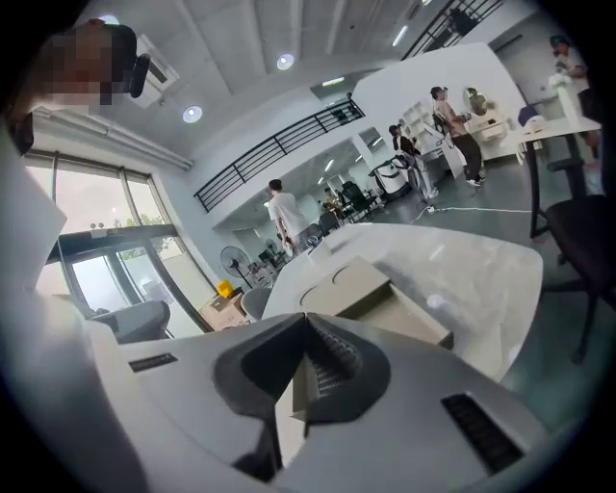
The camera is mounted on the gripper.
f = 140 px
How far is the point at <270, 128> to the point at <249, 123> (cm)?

Estimated: 70.7 cm.

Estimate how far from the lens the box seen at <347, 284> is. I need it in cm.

The camera is 32.5 cm from the box seen at <347, 284>.

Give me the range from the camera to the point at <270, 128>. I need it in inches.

I'd estimate 141.0 in.

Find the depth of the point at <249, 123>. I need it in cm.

348.8 cm or so.

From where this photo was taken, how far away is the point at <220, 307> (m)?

Somewhere near 2.217 m.

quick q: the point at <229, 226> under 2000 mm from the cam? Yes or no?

no

